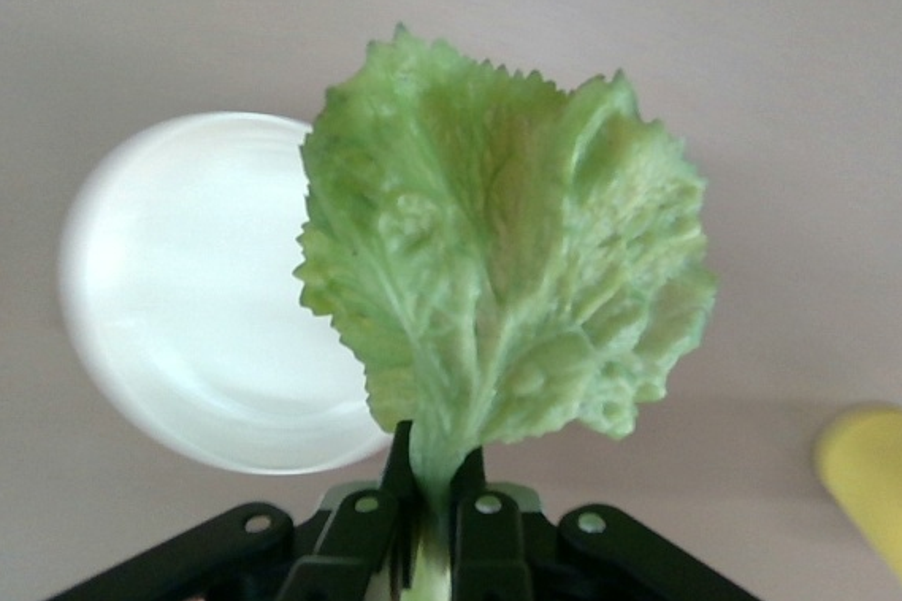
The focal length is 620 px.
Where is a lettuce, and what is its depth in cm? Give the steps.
Location: (503, 241)
Edges: (378, 43), (625, 433)
Size in the image = √((625 - 378)² + (433 - 43)²) = 462 px
Actual size ≈ 10.6 cm
Distance from the camera = focal length · actual size / size in the image = 620 · 10.6 / 462 = 14.2 cm
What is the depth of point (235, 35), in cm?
30.9
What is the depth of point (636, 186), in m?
0.13
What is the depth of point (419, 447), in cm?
13.5
